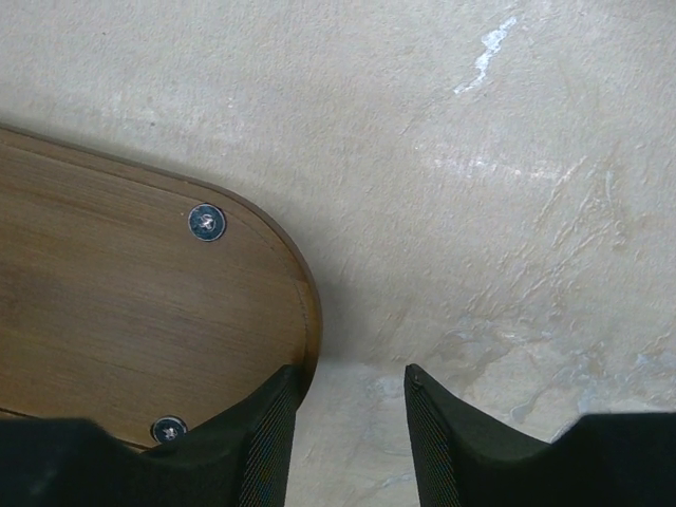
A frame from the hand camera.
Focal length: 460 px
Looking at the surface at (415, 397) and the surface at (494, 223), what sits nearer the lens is the surface at (415, 397).
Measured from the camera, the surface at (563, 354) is 6.8 in away.
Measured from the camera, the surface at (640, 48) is 5.9 in away.
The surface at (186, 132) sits 6.5 in from the camera.
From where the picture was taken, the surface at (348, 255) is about 6.7 in away.
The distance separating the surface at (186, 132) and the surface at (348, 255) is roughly 2.9 in.
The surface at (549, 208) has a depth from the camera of 6.4 in.
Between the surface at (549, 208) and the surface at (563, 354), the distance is 2.3 in.
